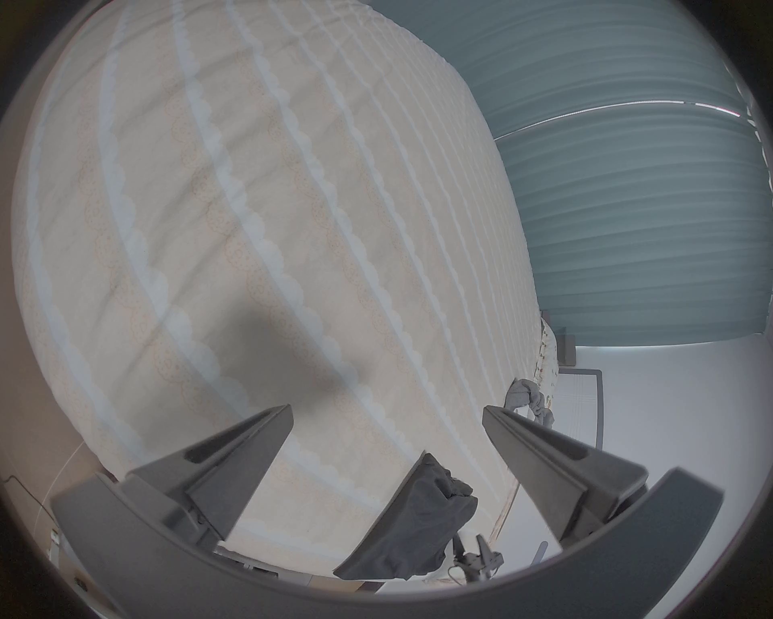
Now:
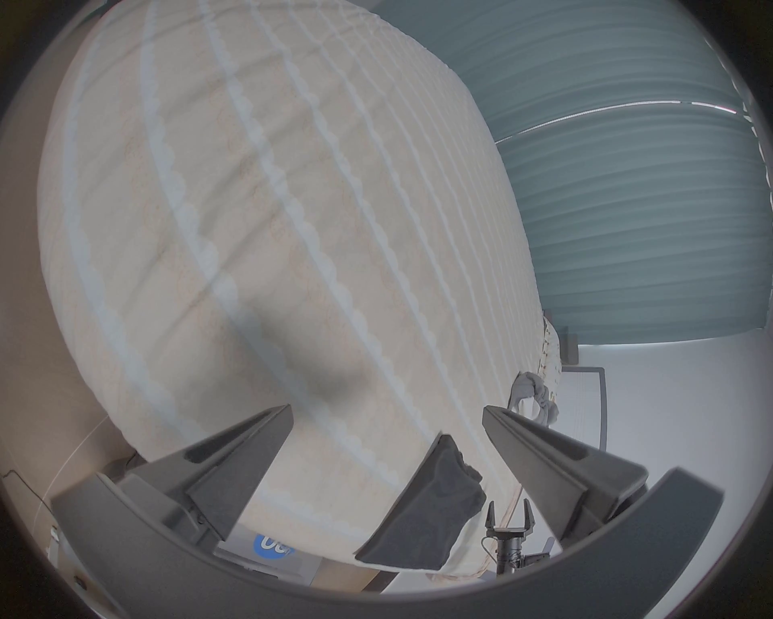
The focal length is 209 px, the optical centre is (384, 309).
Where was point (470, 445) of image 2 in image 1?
[460, 459]
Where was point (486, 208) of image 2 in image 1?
[483, 209]
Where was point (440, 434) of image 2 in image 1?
[424, 454]
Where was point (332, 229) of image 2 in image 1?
[298, 246]
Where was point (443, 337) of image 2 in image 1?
[430, 355]
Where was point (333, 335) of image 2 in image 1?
[301, 366]
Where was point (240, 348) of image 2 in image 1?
[198, 387]
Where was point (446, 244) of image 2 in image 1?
[436, 252]
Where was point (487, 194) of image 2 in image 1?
[484, 193]
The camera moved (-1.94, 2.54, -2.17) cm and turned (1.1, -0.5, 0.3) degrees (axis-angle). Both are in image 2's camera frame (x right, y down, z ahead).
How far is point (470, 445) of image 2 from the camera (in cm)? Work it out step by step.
Same point in image 1: (460, 459)
Lens distortion: too large to triangulate
Depth: about 35.1 cm
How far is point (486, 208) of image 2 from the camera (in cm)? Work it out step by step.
Same point in image 1: (483, 209)
Lens distortion: too large to triangulate
Depth: about 49.7 cm
